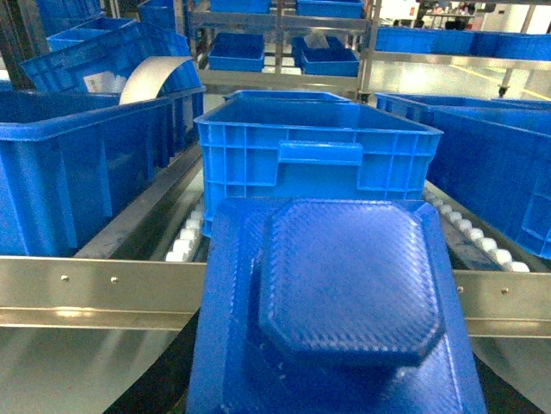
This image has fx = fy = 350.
1. the depth at pixel (186, 257)?
18.6 inches.
2. Work out how far pixel (278, 329) is from the camera's viewpoint.
2.5 inches.
3. please estimate depth for pixel (159, 62)
29.9 inches.
4. What's the distance to pixel (141, 59) from the camera position?
31.4 inches.
5. Please report the distance between the lens and pixel (74, 78).
31.5 inches.
6. Checking: how far is pixel (158, 164) from my camera right now?
30.0 inches.
